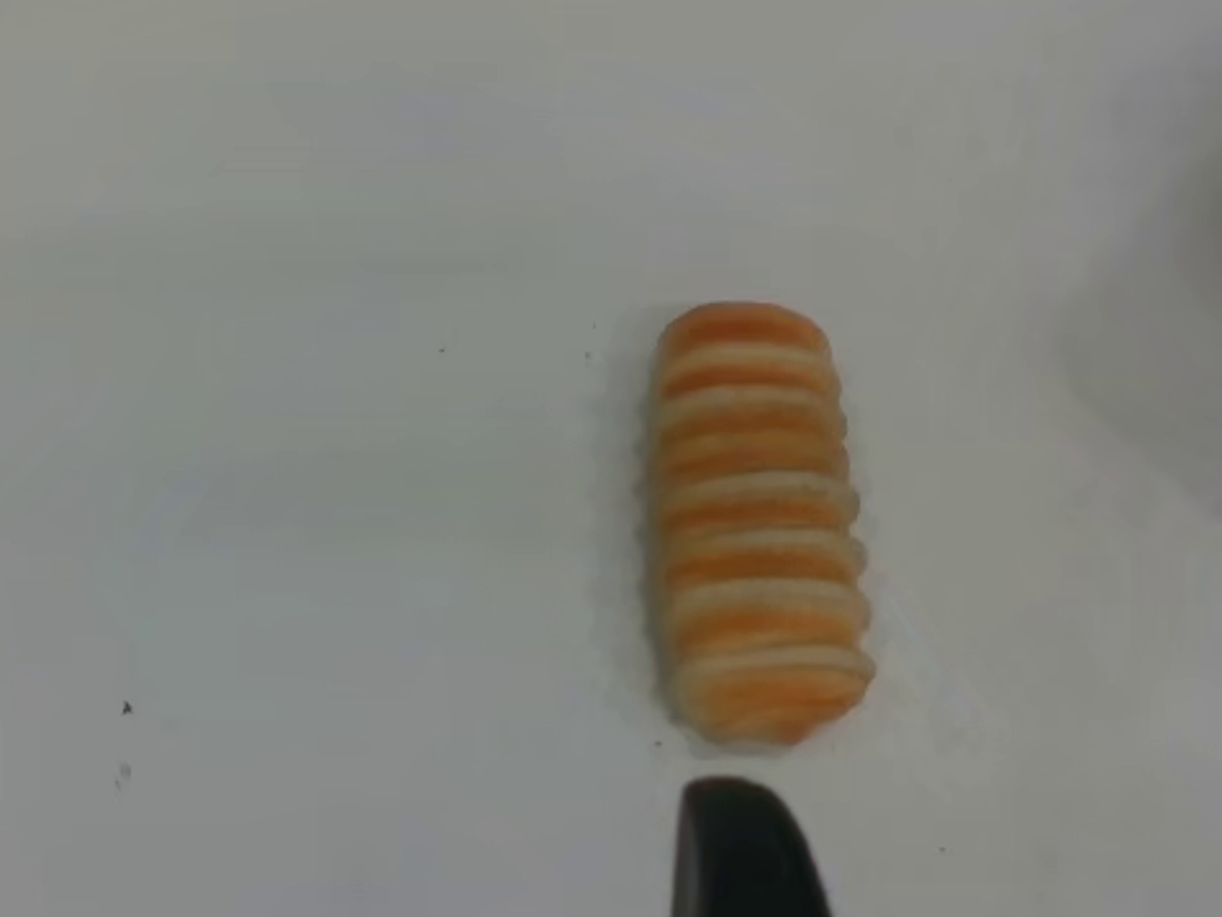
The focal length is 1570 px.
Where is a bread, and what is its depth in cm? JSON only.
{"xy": [756, 527], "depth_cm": 47.5}
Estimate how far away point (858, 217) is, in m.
0.57
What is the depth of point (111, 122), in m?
0.58
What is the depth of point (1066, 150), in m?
0.58
